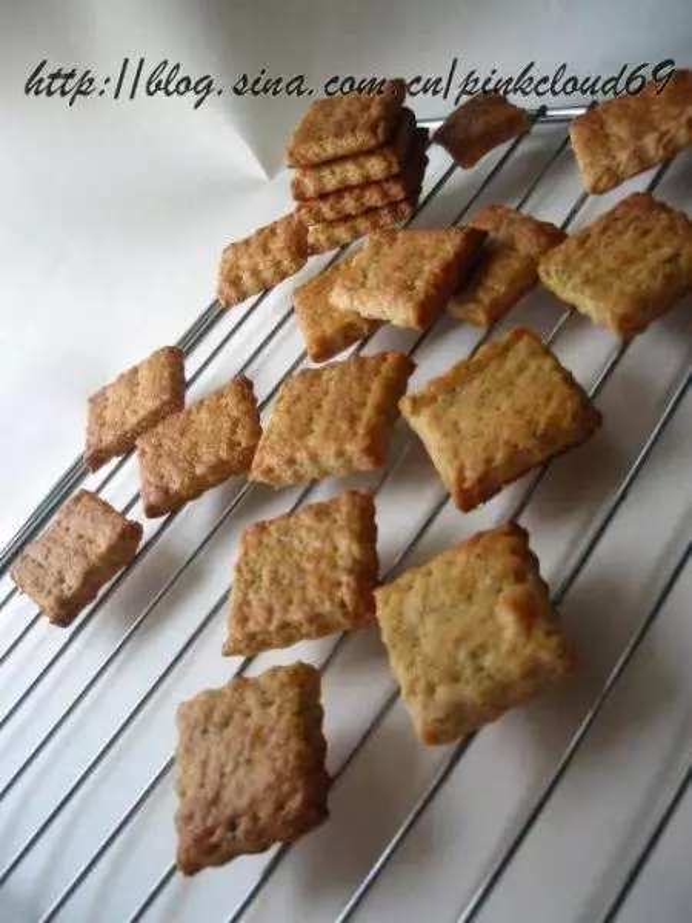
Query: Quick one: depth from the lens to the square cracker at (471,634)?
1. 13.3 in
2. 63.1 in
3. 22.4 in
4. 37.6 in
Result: 1
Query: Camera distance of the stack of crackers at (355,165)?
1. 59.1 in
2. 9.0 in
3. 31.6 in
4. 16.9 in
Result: 4
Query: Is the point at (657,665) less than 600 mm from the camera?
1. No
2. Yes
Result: 2
